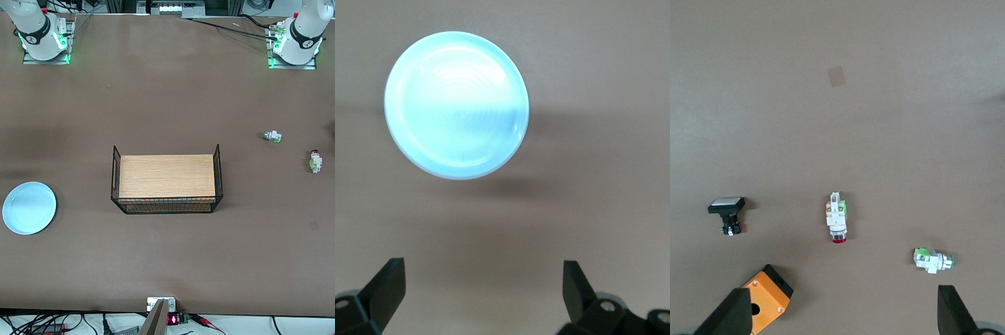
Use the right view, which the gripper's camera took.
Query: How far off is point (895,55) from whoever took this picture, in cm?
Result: Point (895,55) sits about 51.0 cm away.
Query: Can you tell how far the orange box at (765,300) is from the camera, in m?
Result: 0.511 m, roughly.
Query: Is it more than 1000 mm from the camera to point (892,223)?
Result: no
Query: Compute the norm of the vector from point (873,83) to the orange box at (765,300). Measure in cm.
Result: Just about 39.1 cm.
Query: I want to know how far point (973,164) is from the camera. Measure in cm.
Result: Its depth is about 52.0 cm.
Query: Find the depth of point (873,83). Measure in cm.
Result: That's 51.9 cm.
